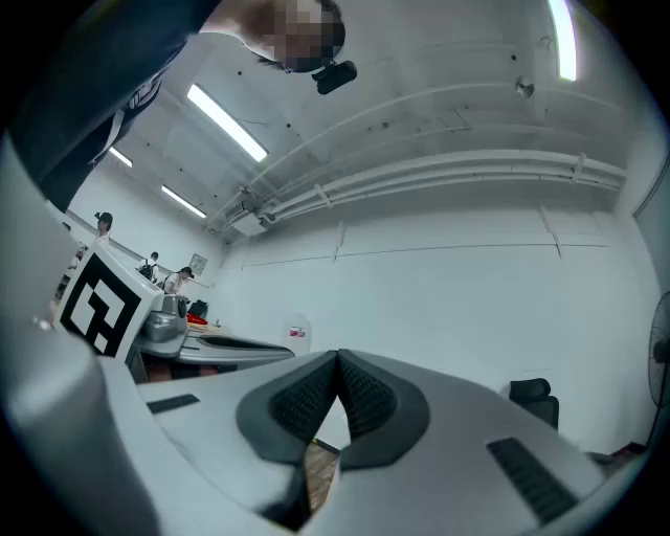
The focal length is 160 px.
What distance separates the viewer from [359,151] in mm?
2035

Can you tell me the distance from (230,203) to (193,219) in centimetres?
225.3

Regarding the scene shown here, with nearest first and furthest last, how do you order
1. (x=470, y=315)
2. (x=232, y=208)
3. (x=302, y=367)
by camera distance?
(x=302, y=367) → (x=470, y=315) → (x=232, y=208)

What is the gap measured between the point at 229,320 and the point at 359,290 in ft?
9.347

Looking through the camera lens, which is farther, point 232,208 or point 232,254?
point 232,254

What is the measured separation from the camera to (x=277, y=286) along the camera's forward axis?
2.467 m

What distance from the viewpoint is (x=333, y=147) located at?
2.135 meters

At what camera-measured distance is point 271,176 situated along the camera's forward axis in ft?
8.778

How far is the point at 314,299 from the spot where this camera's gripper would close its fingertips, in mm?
1901

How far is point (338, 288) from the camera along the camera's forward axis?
1854 mm

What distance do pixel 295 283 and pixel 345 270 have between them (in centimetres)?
82.2

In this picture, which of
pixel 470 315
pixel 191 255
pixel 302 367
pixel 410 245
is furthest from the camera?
pixel 191 255

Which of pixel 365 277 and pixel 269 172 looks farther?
pixel 269 172

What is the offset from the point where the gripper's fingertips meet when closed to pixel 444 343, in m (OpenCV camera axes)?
(0.887, 0.546, 0.959)

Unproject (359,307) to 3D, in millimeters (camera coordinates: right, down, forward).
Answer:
(246, 388, 1615)

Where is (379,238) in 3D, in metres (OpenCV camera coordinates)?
(0.534, -0.397, 1.882)

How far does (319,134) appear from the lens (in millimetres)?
1415

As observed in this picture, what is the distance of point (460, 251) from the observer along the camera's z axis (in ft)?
4.277

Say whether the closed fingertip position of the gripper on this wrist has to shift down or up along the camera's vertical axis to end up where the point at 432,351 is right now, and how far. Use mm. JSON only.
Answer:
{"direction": "down", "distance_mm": 610}

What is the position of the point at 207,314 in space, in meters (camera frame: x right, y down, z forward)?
(-3.599, 1.243, 3.616)

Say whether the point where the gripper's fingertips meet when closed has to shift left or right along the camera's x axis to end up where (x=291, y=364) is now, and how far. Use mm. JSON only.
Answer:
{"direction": "left", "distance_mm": 19}

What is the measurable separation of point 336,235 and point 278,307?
1376 millimetres

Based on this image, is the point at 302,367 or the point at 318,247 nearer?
the point at 302,367

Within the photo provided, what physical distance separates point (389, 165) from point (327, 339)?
1.961 meters

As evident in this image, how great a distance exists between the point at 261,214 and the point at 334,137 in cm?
186.1

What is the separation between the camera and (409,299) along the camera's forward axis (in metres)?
1.383

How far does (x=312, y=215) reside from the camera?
2920 millimetres
